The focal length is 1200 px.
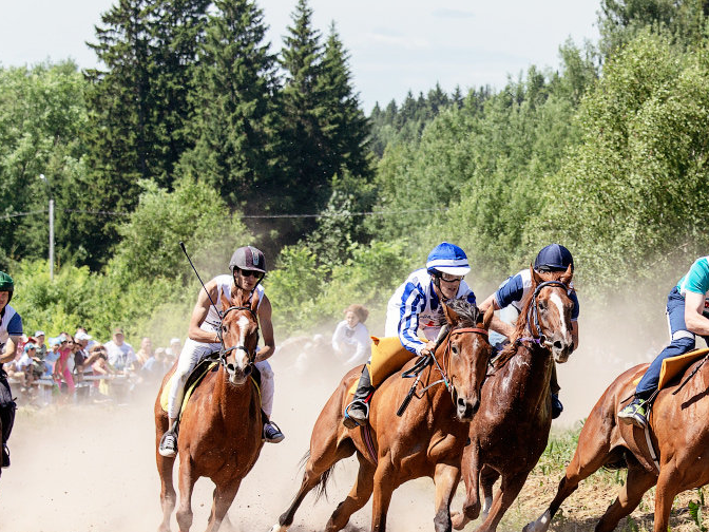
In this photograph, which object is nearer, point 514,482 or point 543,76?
point 514,482

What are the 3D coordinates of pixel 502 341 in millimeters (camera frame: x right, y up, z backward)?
(1284, -654, -10338)

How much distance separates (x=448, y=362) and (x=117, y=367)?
19.4 m

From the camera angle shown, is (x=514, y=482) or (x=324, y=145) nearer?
(x=514, y=482)

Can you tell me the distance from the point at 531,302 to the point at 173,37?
71.1 metres

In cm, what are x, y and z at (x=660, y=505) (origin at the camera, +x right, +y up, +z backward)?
(223, -174, -865)

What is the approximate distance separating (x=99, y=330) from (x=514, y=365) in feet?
159

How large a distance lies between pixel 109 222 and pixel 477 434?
6656 centimetres

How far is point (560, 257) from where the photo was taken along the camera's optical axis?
29.6ft

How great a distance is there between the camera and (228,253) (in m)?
62.5

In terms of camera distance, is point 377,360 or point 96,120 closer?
point 377,360

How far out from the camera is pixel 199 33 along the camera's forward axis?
77063 mm

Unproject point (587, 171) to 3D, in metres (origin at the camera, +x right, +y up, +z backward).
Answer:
(7.84, 3.18, -40.28)

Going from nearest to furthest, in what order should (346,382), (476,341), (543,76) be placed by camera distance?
(476,341), (346,382), (543,76)

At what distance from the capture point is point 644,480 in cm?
954

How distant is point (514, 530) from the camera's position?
11613mm

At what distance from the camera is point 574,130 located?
58.2 meters

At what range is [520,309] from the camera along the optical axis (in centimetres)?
907

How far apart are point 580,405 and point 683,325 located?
1483cm

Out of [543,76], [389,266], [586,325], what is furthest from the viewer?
[543,76]

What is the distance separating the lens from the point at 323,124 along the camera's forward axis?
74.9 m

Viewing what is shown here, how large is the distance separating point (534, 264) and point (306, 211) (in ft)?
213

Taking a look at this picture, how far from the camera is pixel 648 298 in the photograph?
1536 inches
